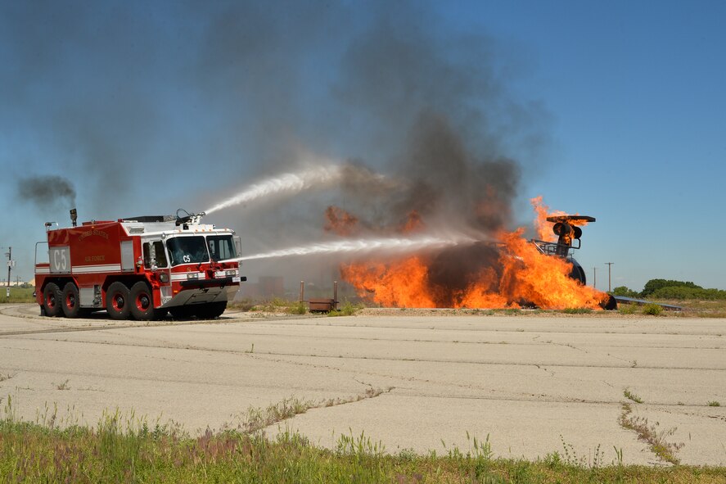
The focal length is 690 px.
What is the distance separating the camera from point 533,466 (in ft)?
18.7

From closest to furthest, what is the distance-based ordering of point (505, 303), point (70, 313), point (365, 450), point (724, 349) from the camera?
point (365, 450), point (724, 349), point (70, 313), point (505, 303)

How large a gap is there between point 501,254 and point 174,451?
86.5 feet

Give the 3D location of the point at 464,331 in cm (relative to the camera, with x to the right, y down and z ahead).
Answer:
(282, 248, 1906)

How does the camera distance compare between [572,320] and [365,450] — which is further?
[572,320]

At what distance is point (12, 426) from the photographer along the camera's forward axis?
6941 millimetres

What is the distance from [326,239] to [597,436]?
2975 centimetres

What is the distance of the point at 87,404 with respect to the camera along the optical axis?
8.84 meters

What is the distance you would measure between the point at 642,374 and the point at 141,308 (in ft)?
57.5

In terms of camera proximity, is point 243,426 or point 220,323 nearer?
point 243,426

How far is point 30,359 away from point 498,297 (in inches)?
867

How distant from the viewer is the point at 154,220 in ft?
80.0

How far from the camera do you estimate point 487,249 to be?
104 ft

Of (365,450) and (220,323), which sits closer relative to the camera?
(365,450)

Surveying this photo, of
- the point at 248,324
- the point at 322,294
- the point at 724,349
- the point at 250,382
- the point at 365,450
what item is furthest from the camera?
the point at 322,294

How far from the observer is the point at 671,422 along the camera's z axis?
779 centimetres

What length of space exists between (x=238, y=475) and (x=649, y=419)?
5011 millimetres

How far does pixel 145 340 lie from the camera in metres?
16.8

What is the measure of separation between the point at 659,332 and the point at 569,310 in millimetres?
7894

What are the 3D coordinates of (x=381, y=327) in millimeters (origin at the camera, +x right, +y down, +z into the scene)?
(568, 2568, 20703)

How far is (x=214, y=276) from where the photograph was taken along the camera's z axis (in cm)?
2297

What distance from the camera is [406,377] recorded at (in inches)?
432

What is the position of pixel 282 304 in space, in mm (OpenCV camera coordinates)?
(-3554, 2756, 30406)
